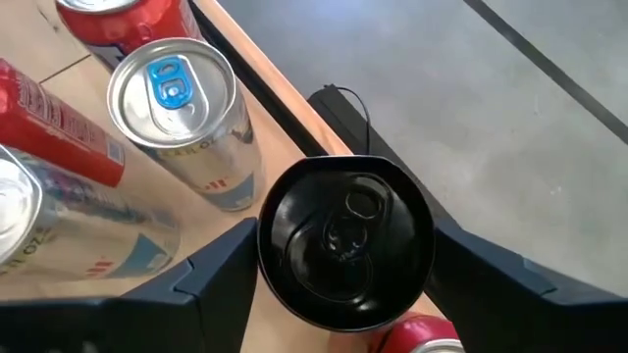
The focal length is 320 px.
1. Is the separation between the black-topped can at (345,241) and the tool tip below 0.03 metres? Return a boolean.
true
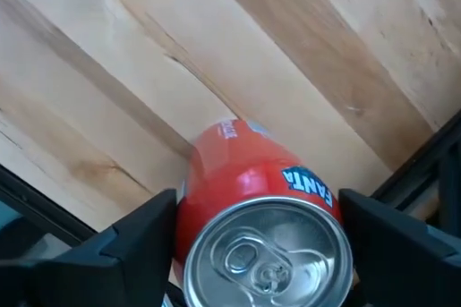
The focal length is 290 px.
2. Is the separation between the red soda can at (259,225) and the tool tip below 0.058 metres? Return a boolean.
true
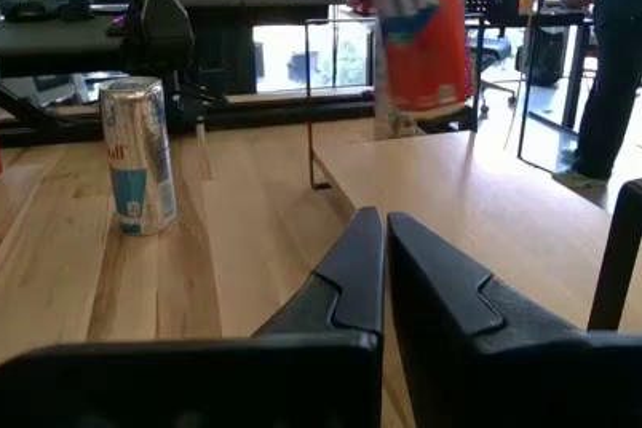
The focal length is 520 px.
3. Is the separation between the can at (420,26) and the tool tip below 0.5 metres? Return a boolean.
true
